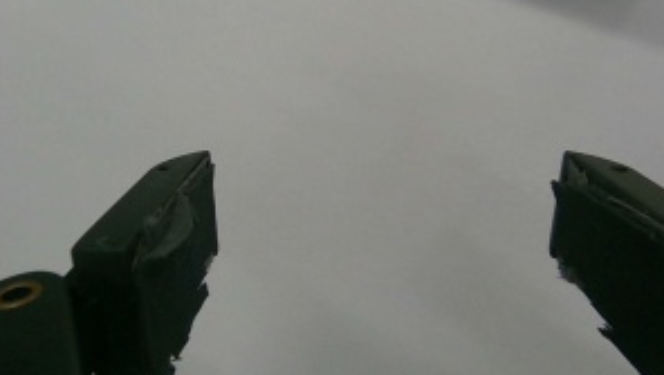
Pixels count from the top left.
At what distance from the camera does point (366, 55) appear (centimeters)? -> 23.8
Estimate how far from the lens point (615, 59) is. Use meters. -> 0.222
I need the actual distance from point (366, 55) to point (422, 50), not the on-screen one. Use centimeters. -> 2.8
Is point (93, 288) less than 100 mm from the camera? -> Yes
